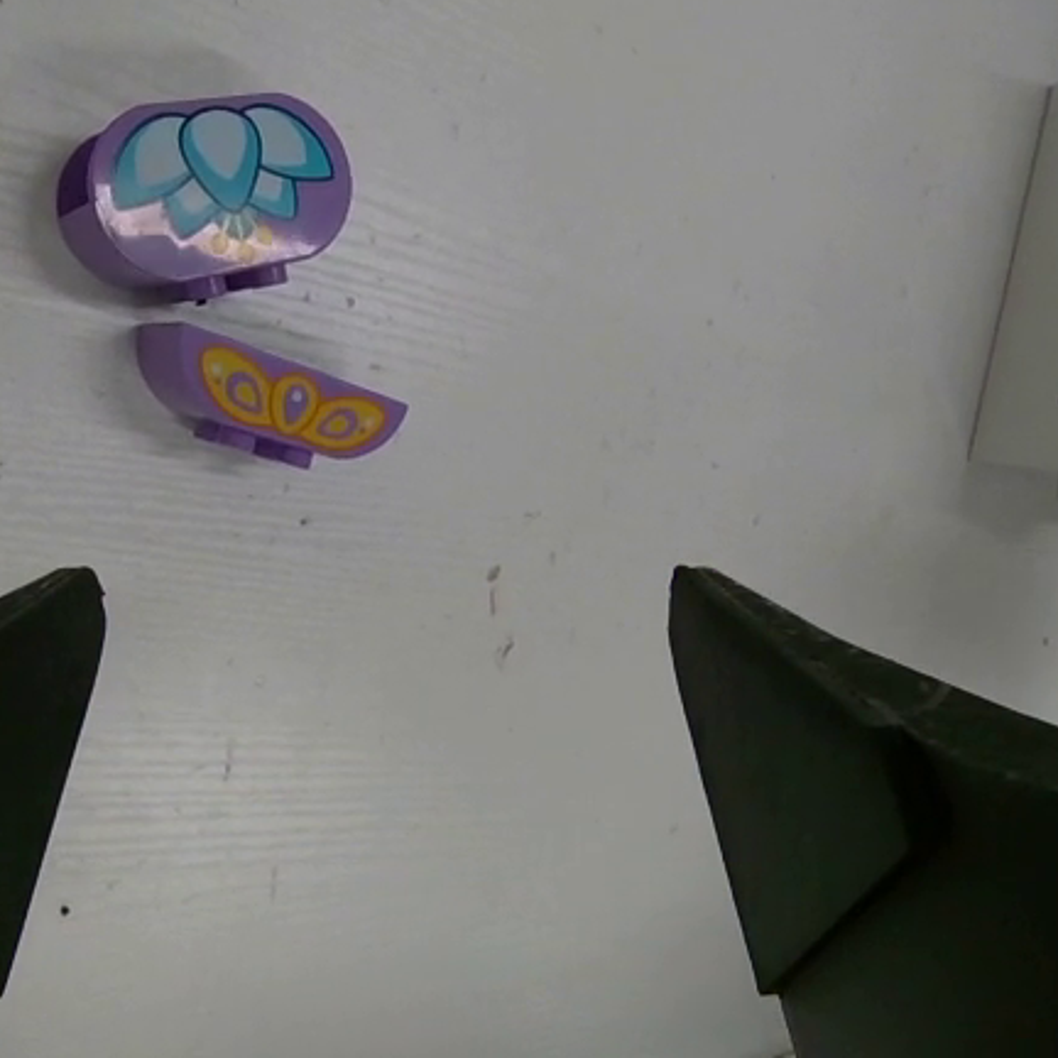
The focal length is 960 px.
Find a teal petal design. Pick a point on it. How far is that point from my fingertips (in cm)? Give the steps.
Where the fingertips would meet: pixel (378, 588), depth ≈ 14.9 cm
Teal petal design: pixel (221, 145), depth ≈ 21.2 cm
Forward = object depth − fingertip depth = 21.2 − 14.9 = 6.3 cm
Right of the fingertips ≈ -3.7 cm
Down from the fingertips ≈ -9.1 cm
Distance = √(forward² + right² + down²) = √(6.3² + (-3.7)² + (-9.1)²) = 11.7 cm
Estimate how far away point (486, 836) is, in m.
0.32
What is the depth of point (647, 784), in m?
0.36
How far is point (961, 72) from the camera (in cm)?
41.7
